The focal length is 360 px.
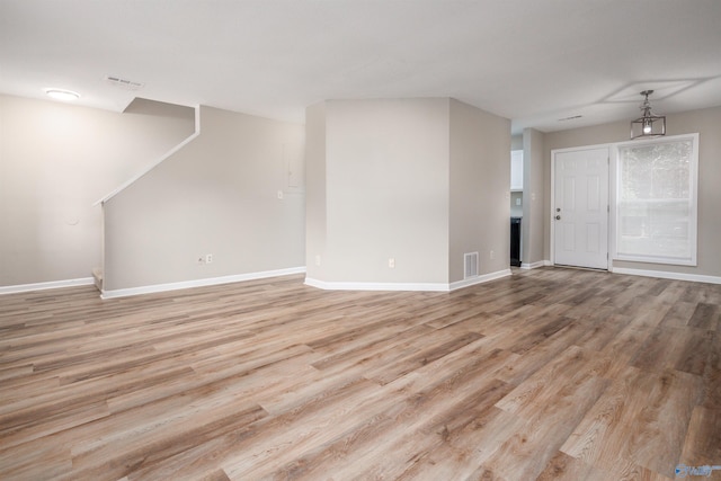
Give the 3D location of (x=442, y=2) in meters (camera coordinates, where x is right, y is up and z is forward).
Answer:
(0.56, 1.64, 2.46)

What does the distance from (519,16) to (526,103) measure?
235 centimetres

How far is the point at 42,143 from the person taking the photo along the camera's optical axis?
4.63m

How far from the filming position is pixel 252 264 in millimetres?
5453

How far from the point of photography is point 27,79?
3.86 metres

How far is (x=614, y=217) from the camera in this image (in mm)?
5844

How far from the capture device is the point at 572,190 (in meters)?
6.30

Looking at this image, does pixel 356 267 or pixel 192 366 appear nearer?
pixel 192 366

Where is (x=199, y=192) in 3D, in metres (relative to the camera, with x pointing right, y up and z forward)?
(-2.21, 0.67, 4.91)

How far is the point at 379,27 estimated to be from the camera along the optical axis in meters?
2.79

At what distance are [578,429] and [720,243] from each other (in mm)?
5216

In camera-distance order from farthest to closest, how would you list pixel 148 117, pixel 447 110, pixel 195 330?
pixel 148 117, pixel 447 110, pixel 195 330

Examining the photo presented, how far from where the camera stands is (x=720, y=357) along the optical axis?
2.40 m

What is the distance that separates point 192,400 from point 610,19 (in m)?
3.78

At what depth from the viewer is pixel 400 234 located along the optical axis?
4566 mm

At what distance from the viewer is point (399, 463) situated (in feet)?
4.55

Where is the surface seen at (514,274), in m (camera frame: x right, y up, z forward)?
(2.46, -0.54, 5.72)

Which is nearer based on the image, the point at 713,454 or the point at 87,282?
the point at 713,454

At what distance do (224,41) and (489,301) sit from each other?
11.9 ft

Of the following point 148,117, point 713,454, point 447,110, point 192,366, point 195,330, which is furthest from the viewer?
point 148,117

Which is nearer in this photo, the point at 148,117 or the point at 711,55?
the point at 711,55

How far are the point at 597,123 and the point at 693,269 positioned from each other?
2.61m

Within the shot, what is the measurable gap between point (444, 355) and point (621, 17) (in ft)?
9.14
